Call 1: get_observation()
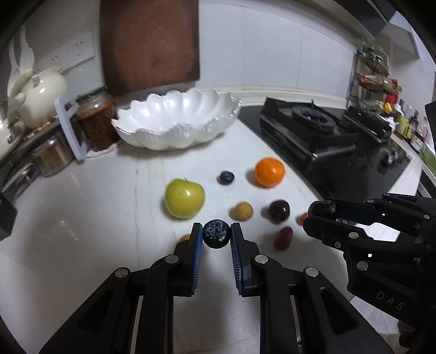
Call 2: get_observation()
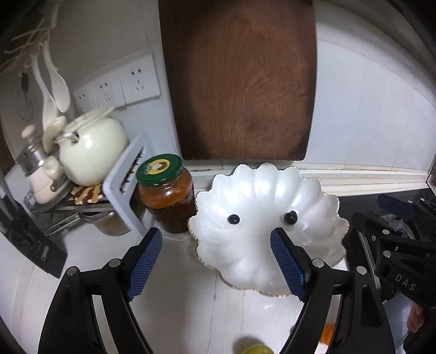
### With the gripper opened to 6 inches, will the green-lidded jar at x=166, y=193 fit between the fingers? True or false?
true

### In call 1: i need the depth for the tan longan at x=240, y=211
approx. 7.5 inches

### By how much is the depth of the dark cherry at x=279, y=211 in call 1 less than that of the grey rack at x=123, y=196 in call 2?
2.2 inches

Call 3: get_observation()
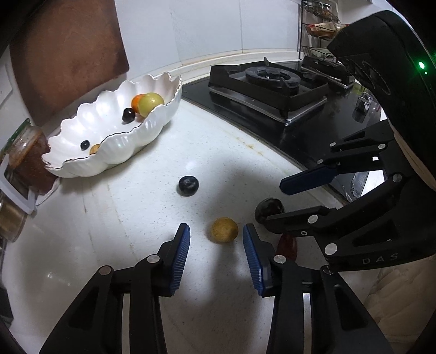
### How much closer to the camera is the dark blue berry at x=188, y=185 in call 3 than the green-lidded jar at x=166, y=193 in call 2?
3.3 inches

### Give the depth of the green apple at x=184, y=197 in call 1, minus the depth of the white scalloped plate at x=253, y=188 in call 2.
-7.7 inches

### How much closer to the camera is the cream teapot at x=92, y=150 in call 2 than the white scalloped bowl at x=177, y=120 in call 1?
6.9 inches

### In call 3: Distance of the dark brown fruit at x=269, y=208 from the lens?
approx. 5.5 inches

